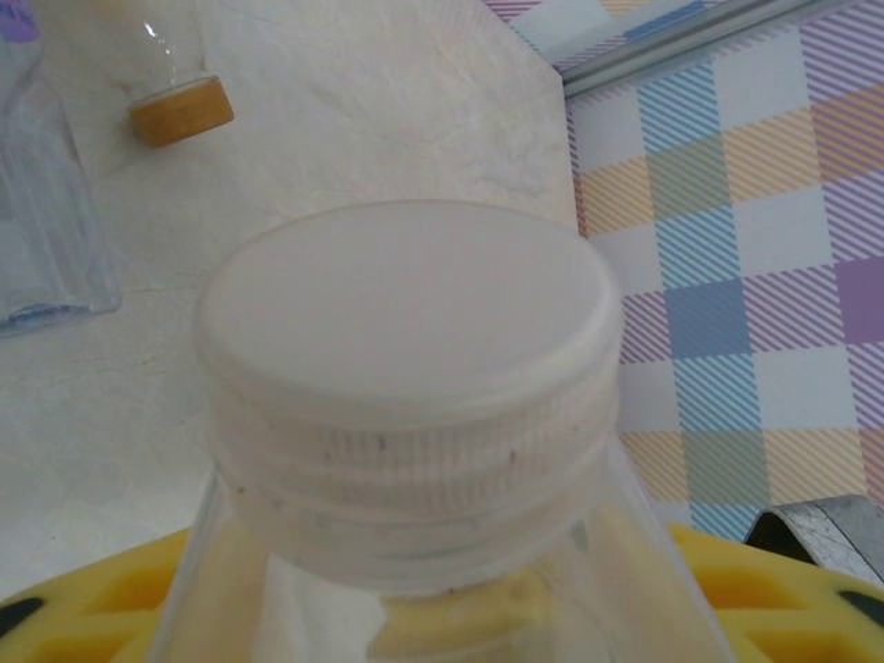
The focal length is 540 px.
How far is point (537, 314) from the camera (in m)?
0.067
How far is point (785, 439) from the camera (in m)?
0.601
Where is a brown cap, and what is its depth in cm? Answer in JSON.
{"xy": [181, 112], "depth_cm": 22.7}
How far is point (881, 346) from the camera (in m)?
0.553
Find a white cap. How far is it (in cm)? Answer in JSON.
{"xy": [408, 347], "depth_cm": 6.2}
